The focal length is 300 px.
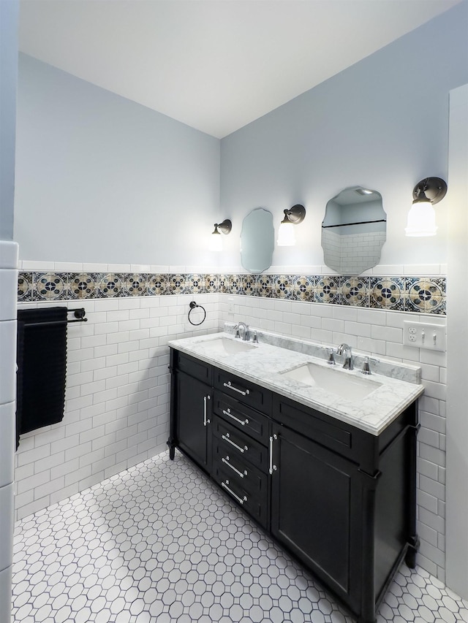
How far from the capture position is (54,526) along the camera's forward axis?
66.6 inches

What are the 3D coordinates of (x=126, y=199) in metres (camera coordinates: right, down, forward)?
(-0.74, -0.77, 2.05)

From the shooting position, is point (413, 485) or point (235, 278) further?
point (235, 278)

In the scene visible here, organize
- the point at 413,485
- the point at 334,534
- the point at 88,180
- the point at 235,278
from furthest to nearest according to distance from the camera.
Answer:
1. the point at 235,278
2. the point at 88,180
3. the point at 413,485
4. the point at 334,534

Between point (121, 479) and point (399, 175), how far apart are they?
2.53 meters

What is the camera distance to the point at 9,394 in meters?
0.51

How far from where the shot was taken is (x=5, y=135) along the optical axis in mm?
502

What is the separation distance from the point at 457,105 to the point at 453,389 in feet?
4.10

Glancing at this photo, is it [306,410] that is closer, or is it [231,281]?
[306,410]

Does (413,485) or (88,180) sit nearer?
(413,485)

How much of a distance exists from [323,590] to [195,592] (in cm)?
57

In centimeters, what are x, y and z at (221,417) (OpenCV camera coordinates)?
(-8, 63, 177)

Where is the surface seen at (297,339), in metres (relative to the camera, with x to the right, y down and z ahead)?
(0.43, 0.19, 1.99)

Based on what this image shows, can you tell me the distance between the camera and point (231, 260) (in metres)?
2.53

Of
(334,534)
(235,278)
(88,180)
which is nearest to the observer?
(334,534)

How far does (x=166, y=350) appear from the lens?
234cm

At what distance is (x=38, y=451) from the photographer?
5.76 feet

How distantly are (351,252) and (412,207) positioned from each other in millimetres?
386

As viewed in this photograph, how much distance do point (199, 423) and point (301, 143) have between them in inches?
77.1

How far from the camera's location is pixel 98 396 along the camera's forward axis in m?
1.99

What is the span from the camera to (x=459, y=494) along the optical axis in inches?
51.8

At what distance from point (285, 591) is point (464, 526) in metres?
0.85

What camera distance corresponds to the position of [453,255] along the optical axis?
133cm
